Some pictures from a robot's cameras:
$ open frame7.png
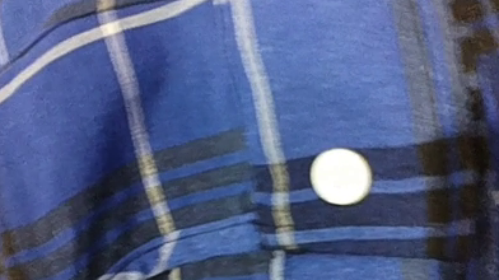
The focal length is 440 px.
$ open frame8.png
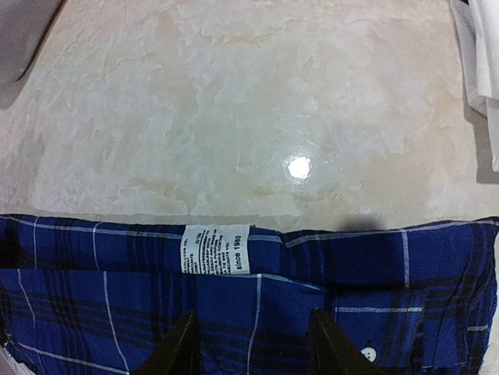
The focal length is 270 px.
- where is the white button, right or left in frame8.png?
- Right
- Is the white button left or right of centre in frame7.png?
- Right
